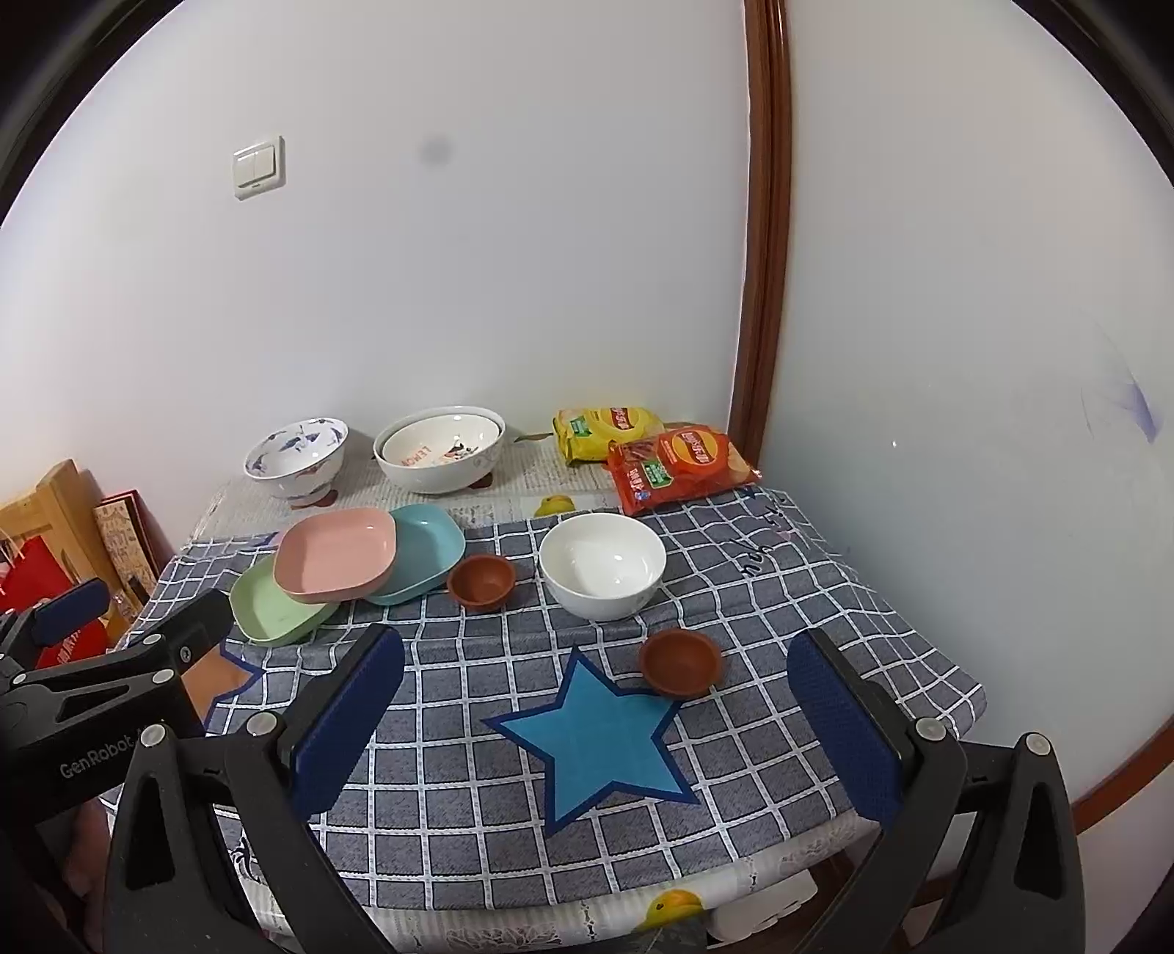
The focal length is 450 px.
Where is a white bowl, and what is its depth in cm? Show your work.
Location: (601, 564)
Edges: (539, 567), (664, 567)
Size in the image = 664 - 539 = 125 px
Physical size ~ 12.1 cm
Distance = focal length * physical size / size in the image = 450 * 12.1 / 125 = 43.6 cm
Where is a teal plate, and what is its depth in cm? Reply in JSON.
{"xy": [430, 544], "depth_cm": 52.0}
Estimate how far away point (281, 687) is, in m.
0.329
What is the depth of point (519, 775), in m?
0.301
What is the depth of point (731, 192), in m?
0.613
